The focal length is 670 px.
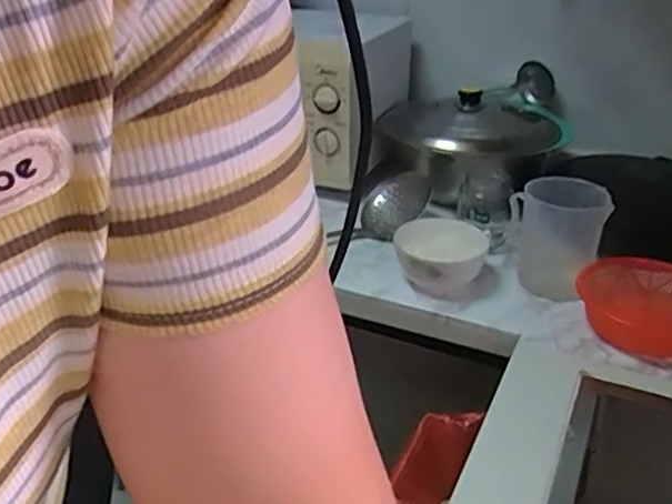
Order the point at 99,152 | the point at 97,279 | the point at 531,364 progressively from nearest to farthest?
the point at 99,152 < the point at 97,279 < the point at 531,364

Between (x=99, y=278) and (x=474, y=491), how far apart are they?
677mm

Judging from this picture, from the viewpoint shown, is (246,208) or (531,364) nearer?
(246,208)

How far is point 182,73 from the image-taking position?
0.183 meters

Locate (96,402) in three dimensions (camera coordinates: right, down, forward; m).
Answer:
(-0.088, 0.055, 0.247)

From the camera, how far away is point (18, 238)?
0.620ft

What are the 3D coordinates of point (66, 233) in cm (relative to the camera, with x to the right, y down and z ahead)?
(-7.7, -0.5, 19.3)

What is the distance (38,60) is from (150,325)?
0.283ft

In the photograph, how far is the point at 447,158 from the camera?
3.552 ft

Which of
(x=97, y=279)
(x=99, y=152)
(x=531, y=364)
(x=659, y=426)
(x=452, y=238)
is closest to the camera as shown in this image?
(x=99, y=152)

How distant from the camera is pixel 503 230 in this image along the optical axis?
3.270 ft

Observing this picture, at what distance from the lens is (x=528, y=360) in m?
0.823

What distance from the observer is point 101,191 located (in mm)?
188

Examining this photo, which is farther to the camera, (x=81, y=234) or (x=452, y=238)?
(x=452, y=238)

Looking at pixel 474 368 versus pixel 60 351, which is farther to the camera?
pixel 474 368

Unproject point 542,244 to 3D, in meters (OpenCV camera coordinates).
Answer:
(0.297, -0.010, 0.955)

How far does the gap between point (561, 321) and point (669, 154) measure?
1.382 ft

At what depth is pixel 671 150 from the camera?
41.94 inches

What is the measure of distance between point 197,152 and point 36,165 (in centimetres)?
4.3

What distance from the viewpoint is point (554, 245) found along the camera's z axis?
0.939m

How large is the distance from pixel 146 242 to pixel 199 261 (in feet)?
0.055

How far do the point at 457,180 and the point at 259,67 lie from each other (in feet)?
2.835

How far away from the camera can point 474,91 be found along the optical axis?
1096mm
